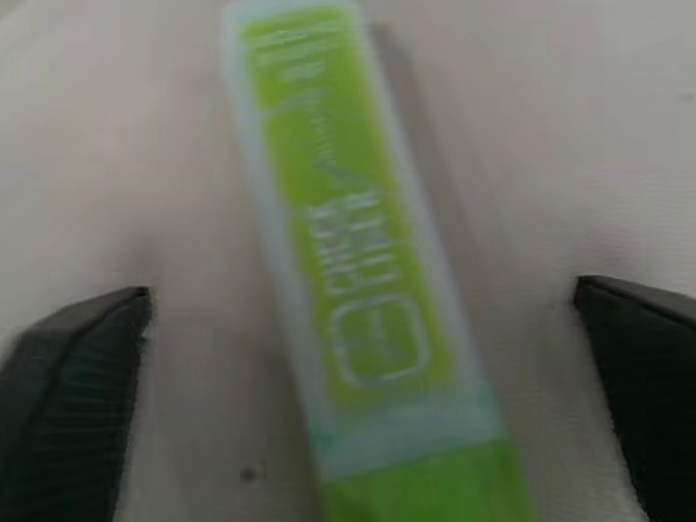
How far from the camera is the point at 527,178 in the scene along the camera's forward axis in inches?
4.59

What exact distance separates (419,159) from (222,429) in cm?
5.6

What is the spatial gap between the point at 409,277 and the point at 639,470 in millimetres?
37

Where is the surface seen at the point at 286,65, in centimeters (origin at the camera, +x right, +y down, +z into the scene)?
(-1.0, -3.2, 10.9)

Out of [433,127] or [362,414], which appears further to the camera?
[433,127]

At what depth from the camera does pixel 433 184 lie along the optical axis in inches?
4.54

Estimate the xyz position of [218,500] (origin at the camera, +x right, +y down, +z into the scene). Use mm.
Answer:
(-19, 35, 98)

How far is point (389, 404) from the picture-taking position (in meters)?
0.09

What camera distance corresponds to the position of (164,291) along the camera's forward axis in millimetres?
110

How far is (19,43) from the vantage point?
13.0cm

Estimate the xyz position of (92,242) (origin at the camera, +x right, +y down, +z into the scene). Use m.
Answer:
(-0.045, -0.003, 0.115)

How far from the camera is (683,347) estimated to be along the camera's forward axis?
0.08 meters

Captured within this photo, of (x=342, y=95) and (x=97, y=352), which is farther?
(x=342, y=95)

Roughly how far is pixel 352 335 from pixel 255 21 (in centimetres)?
5.7

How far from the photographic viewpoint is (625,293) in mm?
87

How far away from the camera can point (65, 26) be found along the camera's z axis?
13.2cm

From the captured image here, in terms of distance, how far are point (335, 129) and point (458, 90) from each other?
0.102 ft

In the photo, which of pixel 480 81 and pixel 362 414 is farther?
pixel 480 81

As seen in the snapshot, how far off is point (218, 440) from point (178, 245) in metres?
0.03

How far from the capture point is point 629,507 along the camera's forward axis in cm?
9.6

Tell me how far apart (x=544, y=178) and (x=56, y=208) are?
0.284 feet
